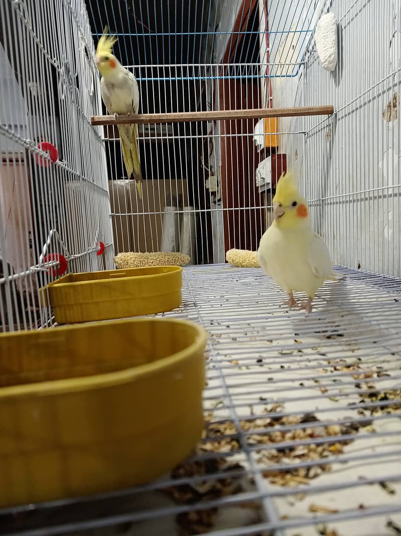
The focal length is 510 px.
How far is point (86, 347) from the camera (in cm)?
37.2
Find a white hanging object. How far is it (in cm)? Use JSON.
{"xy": [327, 41], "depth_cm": 80.9}
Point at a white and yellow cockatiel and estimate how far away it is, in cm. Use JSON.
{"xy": [120, 102], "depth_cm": 90.3}
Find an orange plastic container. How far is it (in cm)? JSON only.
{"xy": [114, 294], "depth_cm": 55.7}
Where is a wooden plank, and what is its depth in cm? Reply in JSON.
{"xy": [214, 114], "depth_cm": 85.4}
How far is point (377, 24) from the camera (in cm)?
68.3
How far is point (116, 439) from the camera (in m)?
0.303
